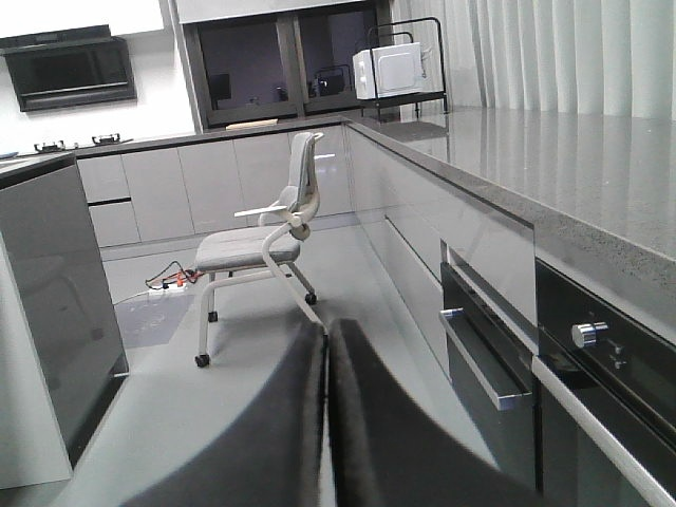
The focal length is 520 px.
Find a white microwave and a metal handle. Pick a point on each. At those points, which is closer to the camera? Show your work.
White microwave: pixel (399, 74), depth ≈ 269.5 cm
Metal handle: pixel (635, 472), depth ≈ 57.9 cm
Compare the depths: 57.9 < 269.5
Closer: metal handle
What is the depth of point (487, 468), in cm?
6.9
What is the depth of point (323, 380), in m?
0.084
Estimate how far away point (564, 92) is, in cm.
195.7
